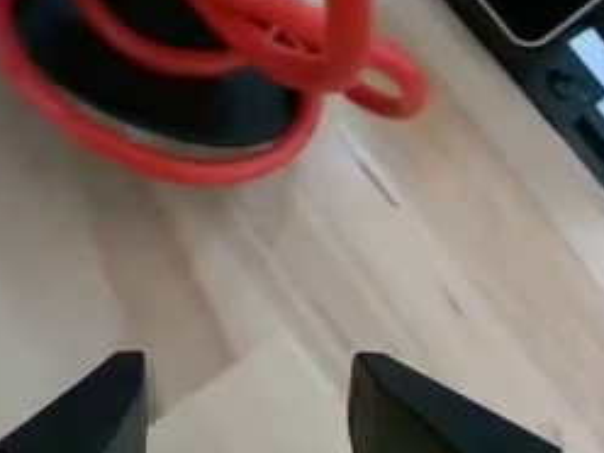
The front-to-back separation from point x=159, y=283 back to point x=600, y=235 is 5.8 centimeters.
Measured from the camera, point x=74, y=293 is 13.9 centimeters away.
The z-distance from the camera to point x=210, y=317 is 14.9 centimeters.
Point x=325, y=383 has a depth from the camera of 15.5 centimeters.
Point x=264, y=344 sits 15.2 centimeters from the camera.
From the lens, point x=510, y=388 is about 17.4 centimeters away.
